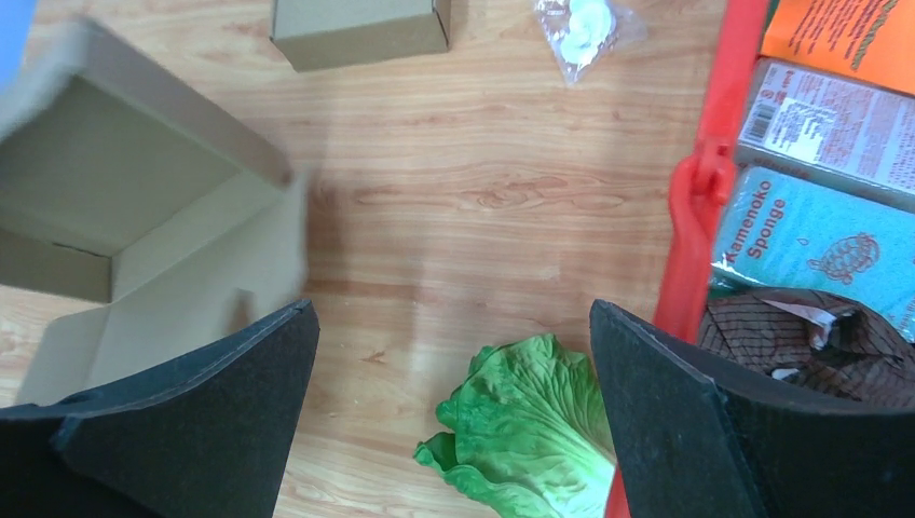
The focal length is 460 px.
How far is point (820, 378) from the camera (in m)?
0.23
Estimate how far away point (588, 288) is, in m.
0.40
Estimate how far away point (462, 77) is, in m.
0.47
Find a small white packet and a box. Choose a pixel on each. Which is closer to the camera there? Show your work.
Small white packet: pixel (592, 27), depth: about 41.8 cm
Box: pixel (328, 32), depth: about 46.1 cm
Comparison: 41.8 < 46.1
Closer: small white packet
